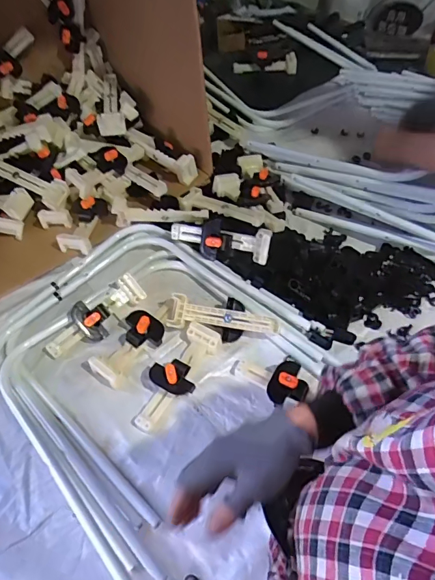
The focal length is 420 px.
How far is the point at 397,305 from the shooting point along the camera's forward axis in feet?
2.636

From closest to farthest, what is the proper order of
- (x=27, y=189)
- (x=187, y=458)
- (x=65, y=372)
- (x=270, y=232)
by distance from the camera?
(x=187, y=458) < (x=65, y=372) < (x=270, y=232) < (x=27, y=189)

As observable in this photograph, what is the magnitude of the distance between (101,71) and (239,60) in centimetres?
49.7

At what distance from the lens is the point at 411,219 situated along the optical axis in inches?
33.65

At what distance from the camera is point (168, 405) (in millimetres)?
687

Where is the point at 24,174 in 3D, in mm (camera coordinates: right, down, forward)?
(-417, -248, 912)

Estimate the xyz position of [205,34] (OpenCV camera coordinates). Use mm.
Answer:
(-38, -804, 1328)

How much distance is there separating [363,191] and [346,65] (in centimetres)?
63.6

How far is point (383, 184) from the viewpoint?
87.0cm

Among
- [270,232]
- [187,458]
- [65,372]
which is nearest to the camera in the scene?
[187,458]

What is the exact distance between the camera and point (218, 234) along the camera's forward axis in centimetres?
82.8

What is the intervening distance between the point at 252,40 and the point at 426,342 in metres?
1.366

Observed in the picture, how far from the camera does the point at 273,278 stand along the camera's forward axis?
80.6 cm

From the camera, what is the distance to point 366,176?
34.68 inches

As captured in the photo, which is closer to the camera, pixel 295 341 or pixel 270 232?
pixel 295 341

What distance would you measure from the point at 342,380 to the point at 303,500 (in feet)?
0.433

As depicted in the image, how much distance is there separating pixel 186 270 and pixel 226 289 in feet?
0.329

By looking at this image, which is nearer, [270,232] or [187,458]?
[187,458]

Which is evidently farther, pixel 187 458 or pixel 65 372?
pixel 65 372

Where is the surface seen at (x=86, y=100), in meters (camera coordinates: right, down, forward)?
(-0.317, -0.461, 1.026)

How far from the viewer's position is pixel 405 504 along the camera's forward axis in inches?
8.47

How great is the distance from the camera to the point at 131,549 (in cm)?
56.5

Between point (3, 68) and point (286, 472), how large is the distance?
1061 millimetres
